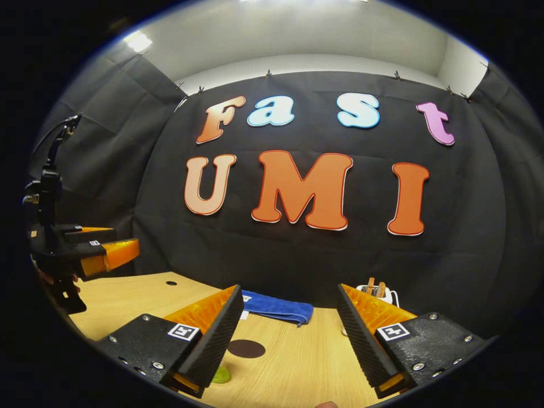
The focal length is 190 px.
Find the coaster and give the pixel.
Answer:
[245,348]

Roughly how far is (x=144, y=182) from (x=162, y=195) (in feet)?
0.795

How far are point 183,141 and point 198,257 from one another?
2.342 feet

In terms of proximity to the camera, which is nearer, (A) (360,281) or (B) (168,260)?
(A) (360,281)

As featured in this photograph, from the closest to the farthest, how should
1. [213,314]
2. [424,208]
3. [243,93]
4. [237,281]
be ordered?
1. [213,314]
2. [424,208]
3. [237,281]
4. [243,93]

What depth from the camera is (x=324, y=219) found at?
0.573 metres

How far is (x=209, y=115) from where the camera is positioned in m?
0.896

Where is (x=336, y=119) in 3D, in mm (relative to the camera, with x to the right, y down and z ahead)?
(254, -394, 630)

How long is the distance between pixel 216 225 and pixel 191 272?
0.974 ft

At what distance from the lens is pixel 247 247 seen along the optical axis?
2.163 feet

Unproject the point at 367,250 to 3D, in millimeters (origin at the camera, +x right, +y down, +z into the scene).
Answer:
(310, 174, 518)

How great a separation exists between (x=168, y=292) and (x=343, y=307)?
0.690 m

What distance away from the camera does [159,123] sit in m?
0.969

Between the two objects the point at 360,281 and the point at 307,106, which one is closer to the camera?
the point at 360,281

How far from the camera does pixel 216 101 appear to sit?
0.917 meters

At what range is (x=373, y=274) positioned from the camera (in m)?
0.500

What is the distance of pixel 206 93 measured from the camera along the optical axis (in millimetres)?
996

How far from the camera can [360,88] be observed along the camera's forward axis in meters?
0.631
